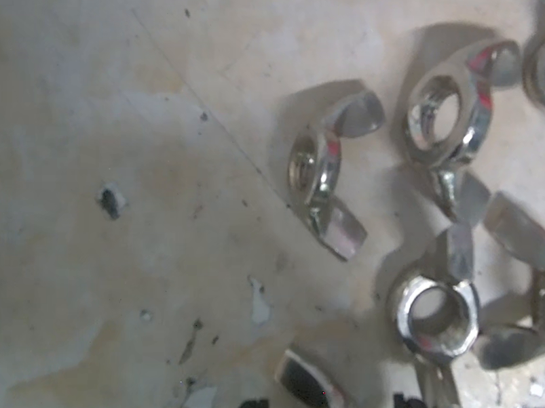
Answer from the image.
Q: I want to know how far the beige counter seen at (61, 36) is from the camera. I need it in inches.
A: I'd say 4.1 inches.
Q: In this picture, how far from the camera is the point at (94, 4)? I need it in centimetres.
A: Looks like 10.2 centimetres.
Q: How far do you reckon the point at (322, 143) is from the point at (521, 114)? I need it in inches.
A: Somewhere around 1.8 inches.
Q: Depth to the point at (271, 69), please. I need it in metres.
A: I'd estimate 0.099 metres.
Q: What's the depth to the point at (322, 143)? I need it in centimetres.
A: It's 9.1 centimetres away.
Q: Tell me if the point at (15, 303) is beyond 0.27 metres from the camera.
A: No.
